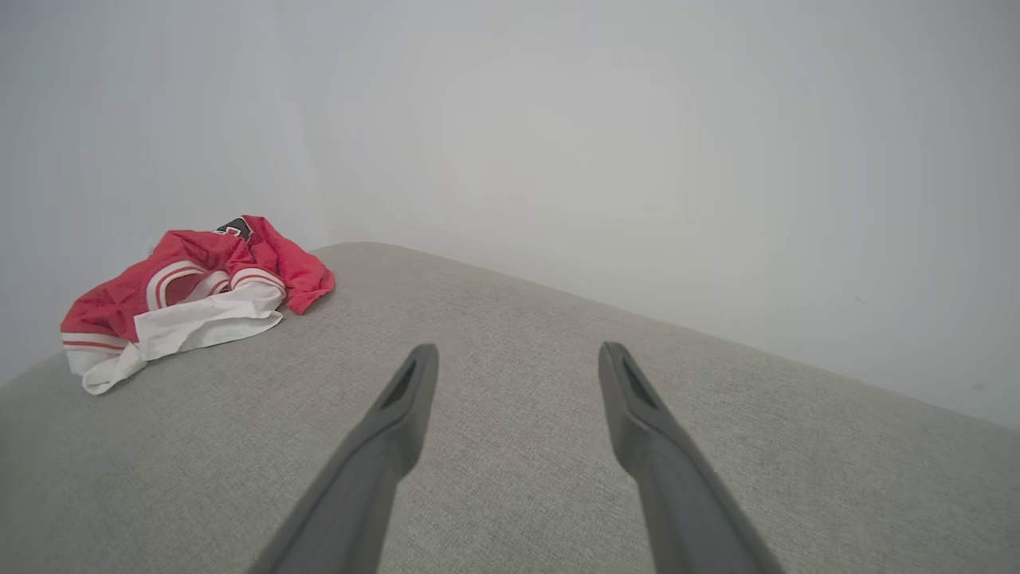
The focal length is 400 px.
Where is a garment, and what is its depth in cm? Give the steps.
Pixel: (184, 296)
Edge pixels: (167, 232), (211, 345)
Apparent size = √((211 - 167)² + (345 - 232)²) = 121 px
Real size ≈ 12.5 cm
Depth = focal length · real size / apparent size = 400 · 12.5 / 121 = 41.3 cm
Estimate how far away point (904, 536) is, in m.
0.218
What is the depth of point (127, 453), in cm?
28.7
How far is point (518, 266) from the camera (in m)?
0.687
